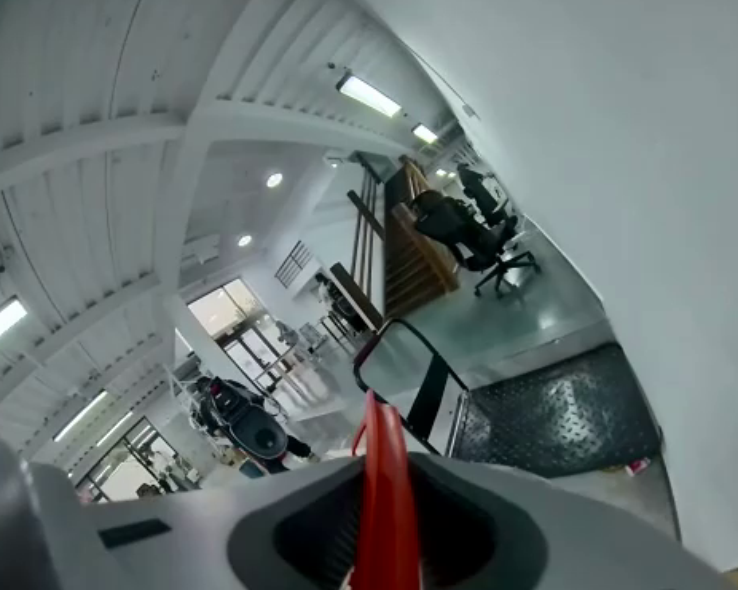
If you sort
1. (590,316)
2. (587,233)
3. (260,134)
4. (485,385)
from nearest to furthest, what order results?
(587,233) → (590,316) → (485,385) → (260,134)

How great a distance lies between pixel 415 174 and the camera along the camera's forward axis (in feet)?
13.81

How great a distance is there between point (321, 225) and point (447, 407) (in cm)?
361.9

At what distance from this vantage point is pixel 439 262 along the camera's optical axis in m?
2.95

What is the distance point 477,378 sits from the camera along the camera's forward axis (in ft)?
4.19

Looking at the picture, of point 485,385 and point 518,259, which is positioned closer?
point 485,385

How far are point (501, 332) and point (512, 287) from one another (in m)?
0.63

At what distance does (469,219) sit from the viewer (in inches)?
69.61

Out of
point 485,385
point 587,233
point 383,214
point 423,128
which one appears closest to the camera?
point 587,233

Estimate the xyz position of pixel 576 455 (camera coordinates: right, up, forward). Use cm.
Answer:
(76.0, -55.4, 58.1)

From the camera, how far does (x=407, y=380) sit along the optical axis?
71.22 inches

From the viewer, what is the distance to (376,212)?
5.49 meters

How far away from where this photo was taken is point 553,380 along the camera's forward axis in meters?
0.94

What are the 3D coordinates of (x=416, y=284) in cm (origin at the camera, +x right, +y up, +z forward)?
(70.2, 16.3, 357.5)

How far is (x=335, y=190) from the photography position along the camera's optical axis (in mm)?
5033

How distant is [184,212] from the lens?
6.651ft

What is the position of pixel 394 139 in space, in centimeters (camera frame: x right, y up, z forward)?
(40.5, 277.3, 408.1)

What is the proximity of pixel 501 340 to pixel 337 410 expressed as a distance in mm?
1666

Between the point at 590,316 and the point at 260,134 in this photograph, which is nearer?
the point at 590,316

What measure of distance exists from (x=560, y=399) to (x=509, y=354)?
1.240 ft

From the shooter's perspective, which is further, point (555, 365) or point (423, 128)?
point (423, 128)

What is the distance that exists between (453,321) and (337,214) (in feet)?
10.85

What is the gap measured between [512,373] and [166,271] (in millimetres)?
3471
